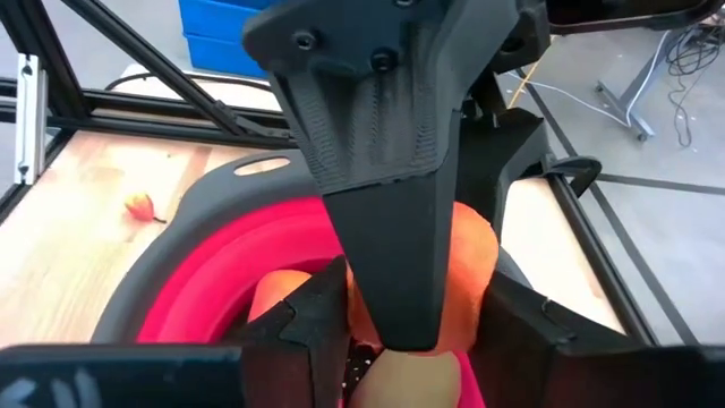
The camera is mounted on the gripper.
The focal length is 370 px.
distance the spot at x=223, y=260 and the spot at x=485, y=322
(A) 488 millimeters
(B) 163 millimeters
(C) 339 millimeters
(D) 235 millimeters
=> (B) 163 millimeters
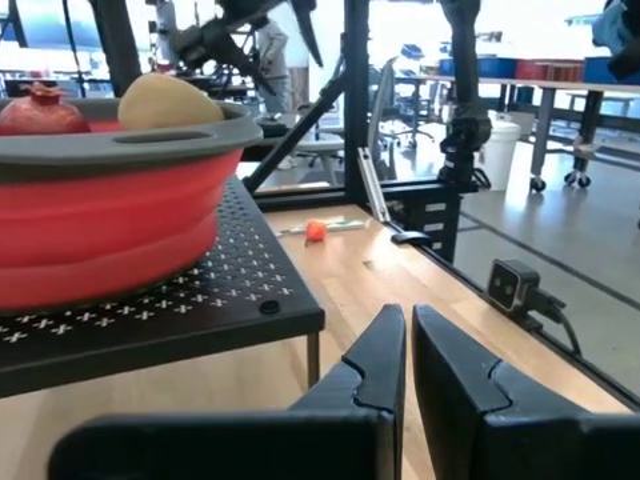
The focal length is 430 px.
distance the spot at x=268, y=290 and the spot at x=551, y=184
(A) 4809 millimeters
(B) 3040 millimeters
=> (A) 4809 millimeters
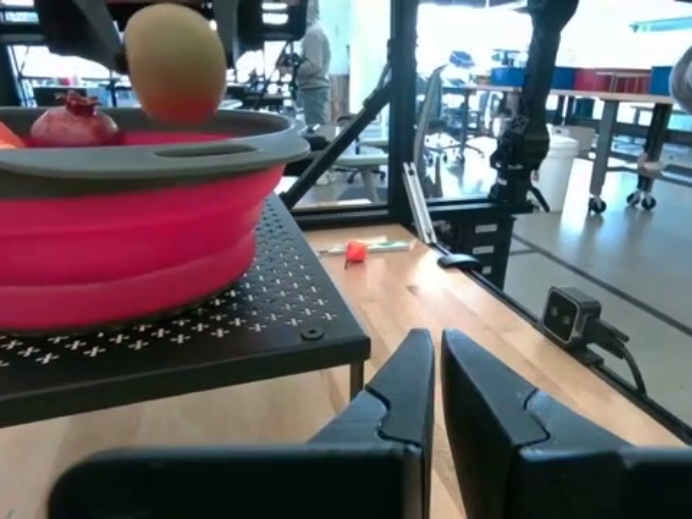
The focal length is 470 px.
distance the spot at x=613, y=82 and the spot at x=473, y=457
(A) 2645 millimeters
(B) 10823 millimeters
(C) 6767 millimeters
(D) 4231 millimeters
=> (D) 4231 millimeters
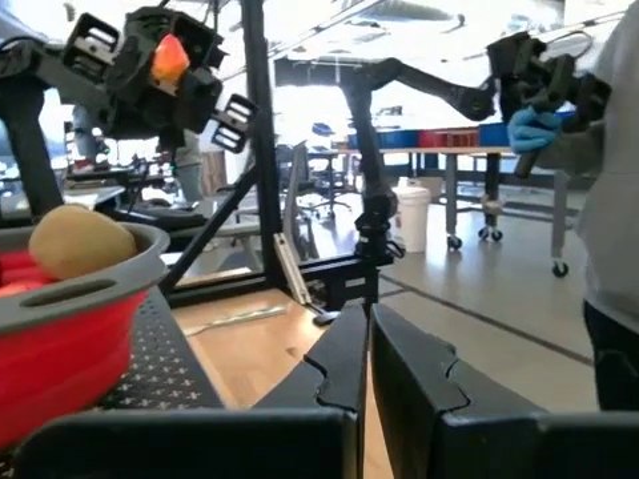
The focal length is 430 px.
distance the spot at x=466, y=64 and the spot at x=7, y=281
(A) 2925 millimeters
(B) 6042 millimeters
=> (B) 6042 millimeters
